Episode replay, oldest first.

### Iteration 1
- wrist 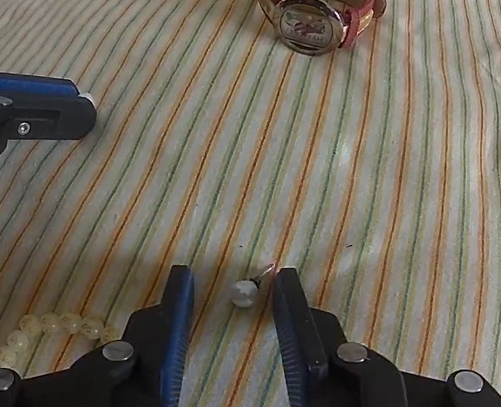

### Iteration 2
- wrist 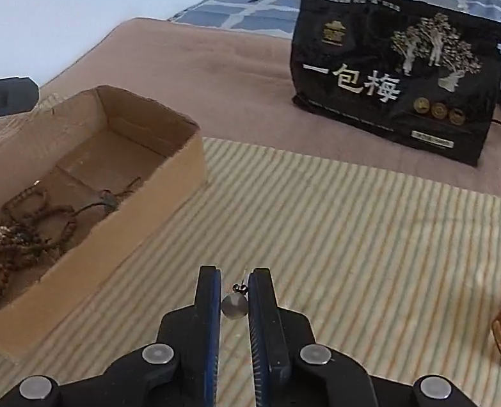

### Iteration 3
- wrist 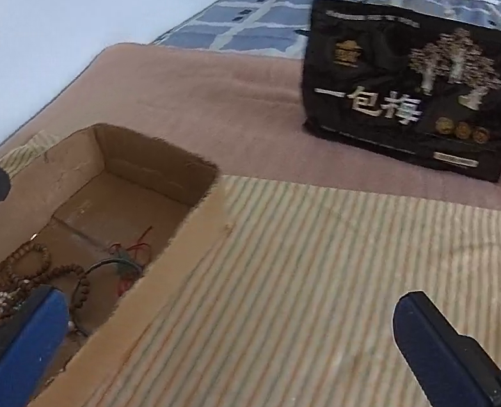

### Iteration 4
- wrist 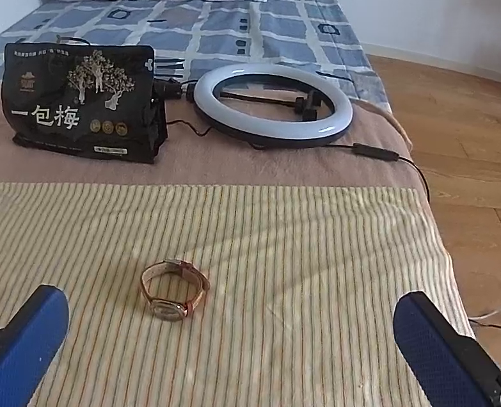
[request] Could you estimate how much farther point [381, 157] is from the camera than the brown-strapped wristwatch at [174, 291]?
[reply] 0.181 metres
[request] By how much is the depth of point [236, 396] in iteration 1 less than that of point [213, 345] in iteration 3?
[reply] 0.157 metres
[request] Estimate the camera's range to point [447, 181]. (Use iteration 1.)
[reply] 0.141 metres
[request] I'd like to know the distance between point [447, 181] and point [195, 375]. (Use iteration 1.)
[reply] 0.115 metres
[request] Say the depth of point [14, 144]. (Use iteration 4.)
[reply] 0.508 metres
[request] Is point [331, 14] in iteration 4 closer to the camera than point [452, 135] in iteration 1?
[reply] no
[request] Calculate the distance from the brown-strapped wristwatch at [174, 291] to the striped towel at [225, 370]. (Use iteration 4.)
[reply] 0.093 metres
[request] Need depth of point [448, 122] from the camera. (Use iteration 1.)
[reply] 0.153 metres
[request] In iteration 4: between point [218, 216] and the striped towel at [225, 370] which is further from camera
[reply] point [218, 216]
